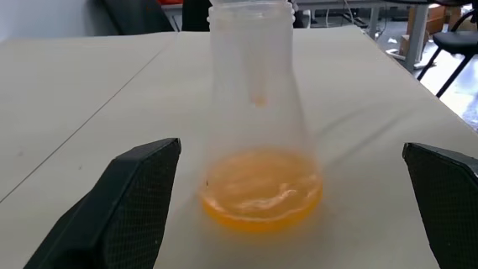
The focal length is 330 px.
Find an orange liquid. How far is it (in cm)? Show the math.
Location: (254, 198)
Endpoints: (199, 193), (321, 187)
Apparent size = sqrt((321 - 199)**2 + (193 - 187)**2) = 122 px
Real size ~ 8.6 cm
Distance from the camera = focal length * real size / apparent size = 330 * 8.6 / 122 = 23.3 cm
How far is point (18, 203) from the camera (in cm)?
24.5
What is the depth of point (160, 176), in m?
0.083
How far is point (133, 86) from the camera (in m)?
0.469
